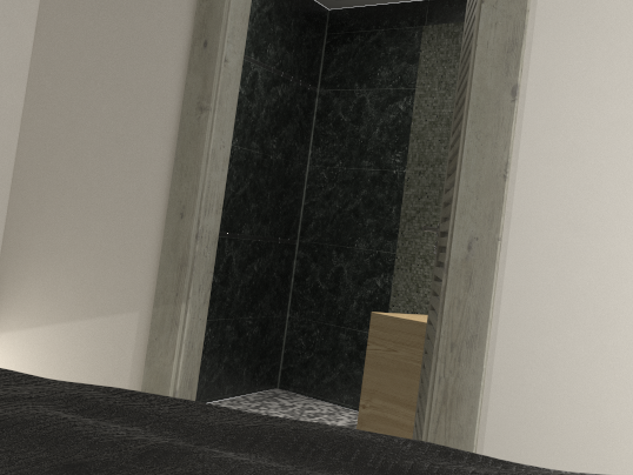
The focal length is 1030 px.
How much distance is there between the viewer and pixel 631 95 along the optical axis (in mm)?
3360

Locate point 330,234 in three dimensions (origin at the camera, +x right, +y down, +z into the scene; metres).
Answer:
(0.10, -0.02, 7.37)

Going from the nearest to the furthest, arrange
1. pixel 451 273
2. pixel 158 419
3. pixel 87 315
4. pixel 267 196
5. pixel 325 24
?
pixel 158 419
pixel 451 273
pixel 87 315
pixel 267 196
pixel 325 24

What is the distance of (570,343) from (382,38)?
163 inches

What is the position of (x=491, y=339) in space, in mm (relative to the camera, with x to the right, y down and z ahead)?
(601, 353, 3524)

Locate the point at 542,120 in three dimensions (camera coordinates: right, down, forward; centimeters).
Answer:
(78, -40, 348)

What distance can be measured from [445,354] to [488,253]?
0.39 metres

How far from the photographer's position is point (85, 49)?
469 cm

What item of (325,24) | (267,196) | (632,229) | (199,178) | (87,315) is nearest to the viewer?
(632,229)

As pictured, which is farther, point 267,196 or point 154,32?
point 267,196

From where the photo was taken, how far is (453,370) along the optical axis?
3580mm

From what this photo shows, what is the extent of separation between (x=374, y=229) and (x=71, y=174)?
2754mm

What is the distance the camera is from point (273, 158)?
7130 mm

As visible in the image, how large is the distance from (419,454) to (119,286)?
9.37 feet

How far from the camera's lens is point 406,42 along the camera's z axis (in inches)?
274

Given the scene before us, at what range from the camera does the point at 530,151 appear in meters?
3.49

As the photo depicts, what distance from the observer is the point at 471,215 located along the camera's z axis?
358cm

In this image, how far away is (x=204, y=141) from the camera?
4.27 metres

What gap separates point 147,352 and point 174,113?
98 centimetres

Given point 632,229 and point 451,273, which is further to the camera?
point 451,273

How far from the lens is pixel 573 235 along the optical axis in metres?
3.42

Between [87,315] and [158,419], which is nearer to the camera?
[158,419]

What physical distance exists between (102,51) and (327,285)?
122 inches
